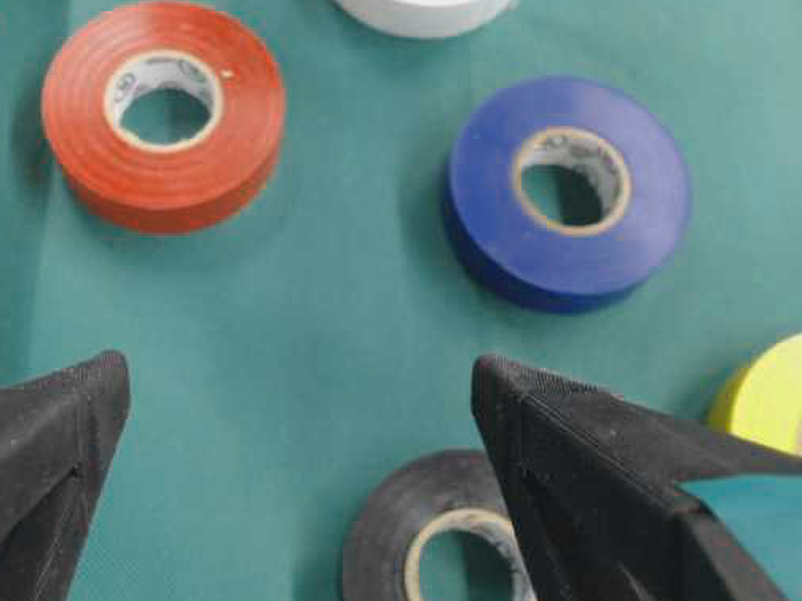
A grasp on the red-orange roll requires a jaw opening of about 7.2 cm.
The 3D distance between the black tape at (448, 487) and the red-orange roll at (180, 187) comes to 11.7 cm.
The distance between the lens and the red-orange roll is 30.1 cm.
